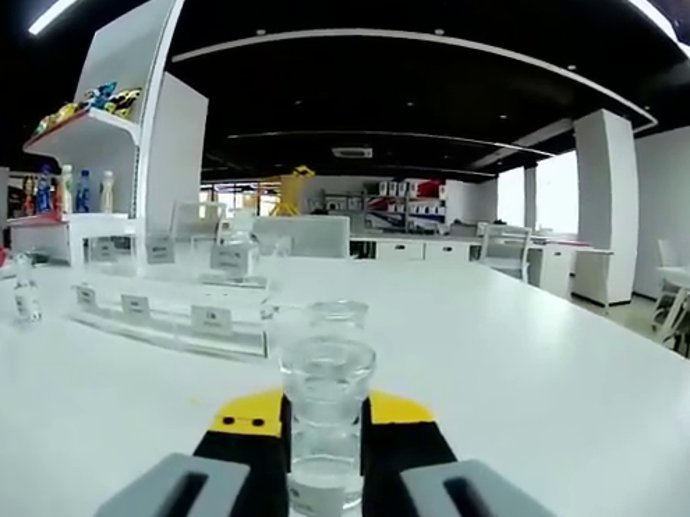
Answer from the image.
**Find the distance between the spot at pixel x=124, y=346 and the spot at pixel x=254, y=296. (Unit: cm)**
That's roughly 17.4cm.

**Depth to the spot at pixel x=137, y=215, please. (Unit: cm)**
Looks like 96.2cm.

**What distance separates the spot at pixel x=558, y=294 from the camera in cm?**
235.1cm.

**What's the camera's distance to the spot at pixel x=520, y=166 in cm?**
The spot at pixel x=520, y=166 sits about 488.3cm away.

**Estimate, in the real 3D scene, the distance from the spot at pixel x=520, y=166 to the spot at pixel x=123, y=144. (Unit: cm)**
612.0cm

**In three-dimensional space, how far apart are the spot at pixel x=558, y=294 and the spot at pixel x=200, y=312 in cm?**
I get 310.3cm.

